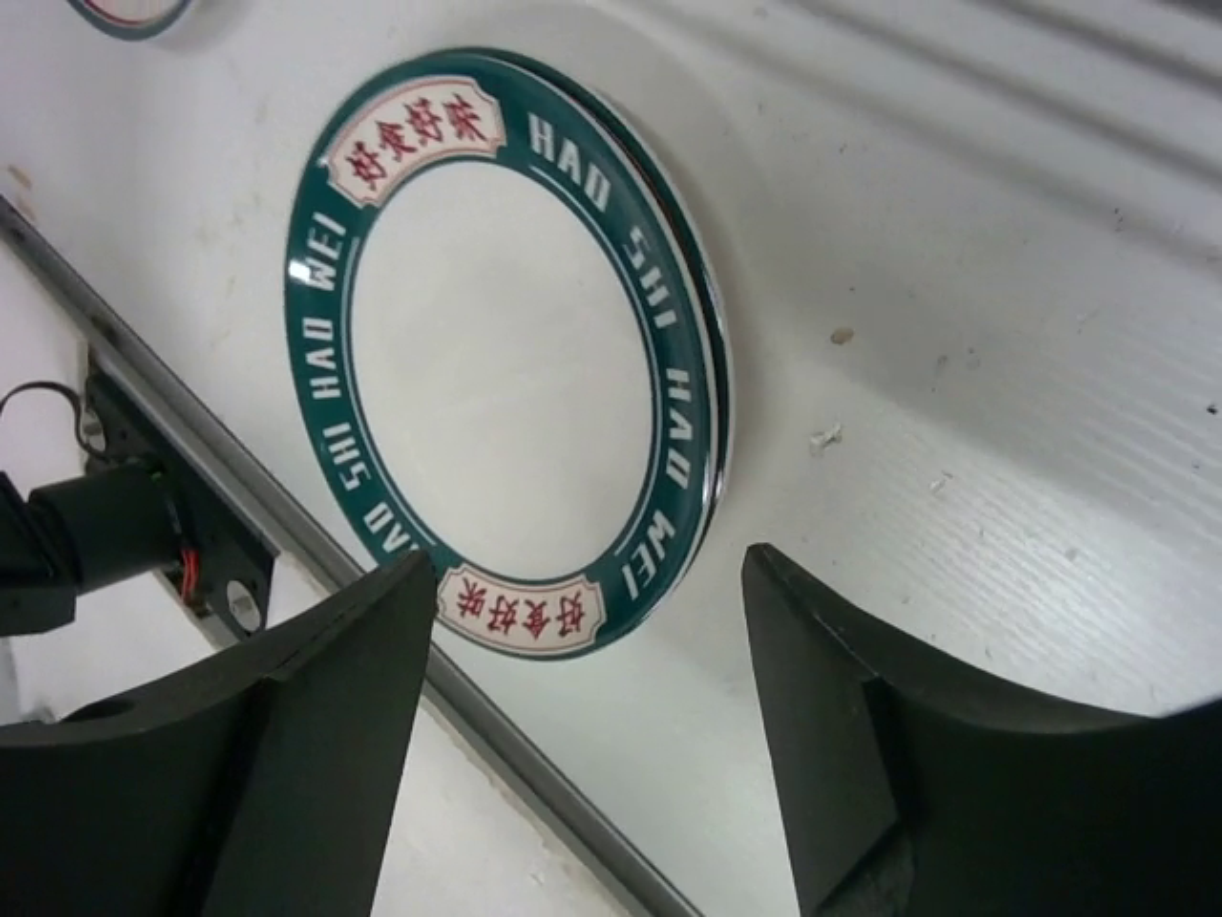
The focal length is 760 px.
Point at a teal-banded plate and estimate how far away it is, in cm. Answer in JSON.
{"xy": [510, 371], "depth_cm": 23.9}
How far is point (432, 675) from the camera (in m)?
0.338
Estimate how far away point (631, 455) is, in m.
0.217
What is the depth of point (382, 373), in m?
0.270
